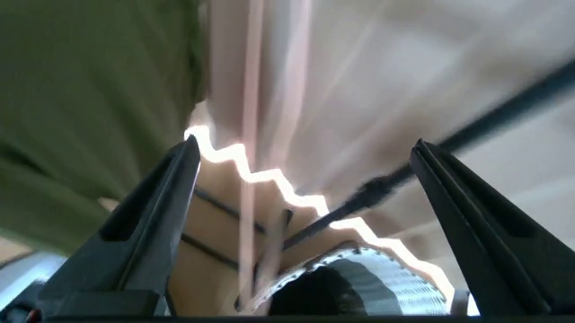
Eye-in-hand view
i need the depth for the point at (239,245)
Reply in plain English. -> 1.032 metres from the camera.
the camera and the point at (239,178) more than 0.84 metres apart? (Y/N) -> Y
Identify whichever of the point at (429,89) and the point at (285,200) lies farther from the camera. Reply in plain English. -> The point at (285,200), I'd say.
